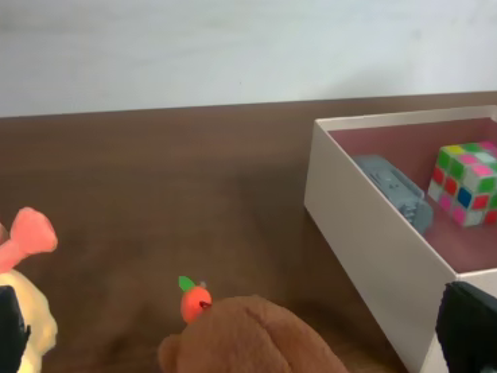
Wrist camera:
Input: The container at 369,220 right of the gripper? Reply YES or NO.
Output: YES
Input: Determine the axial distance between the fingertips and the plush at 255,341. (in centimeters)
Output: 6.4 centimeters
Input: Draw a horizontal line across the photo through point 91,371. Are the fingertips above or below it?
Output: above
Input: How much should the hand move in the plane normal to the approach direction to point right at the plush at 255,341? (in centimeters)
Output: 0.9 centimeters right / 8.5 centimeters down
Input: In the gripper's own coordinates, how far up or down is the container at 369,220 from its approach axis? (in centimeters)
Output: 10.3 centimeters down
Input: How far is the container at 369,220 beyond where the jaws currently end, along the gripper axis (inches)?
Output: 7.1 inches
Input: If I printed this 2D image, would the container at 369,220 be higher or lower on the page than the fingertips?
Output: higher
